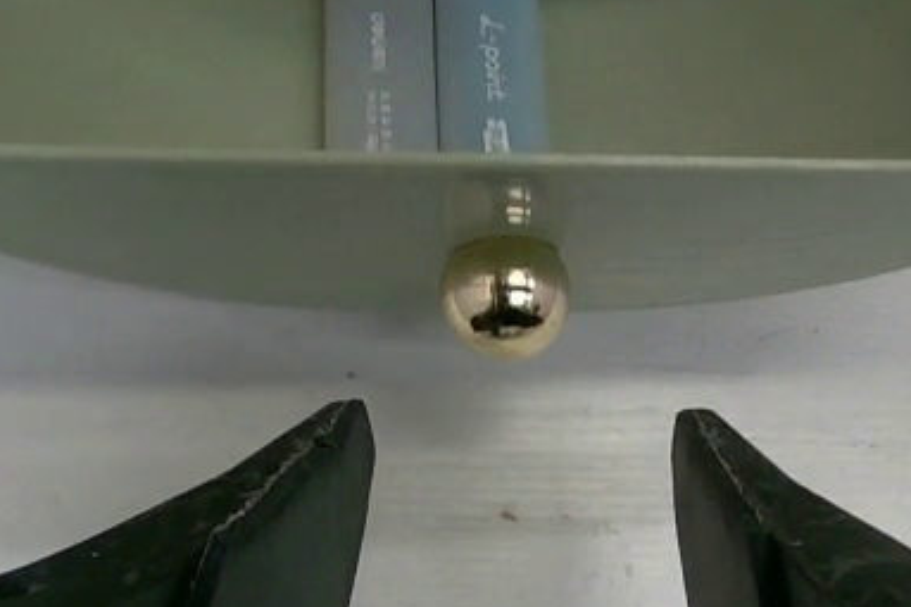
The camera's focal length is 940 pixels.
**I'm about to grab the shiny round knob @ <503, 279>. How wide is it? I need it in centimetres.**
2.1

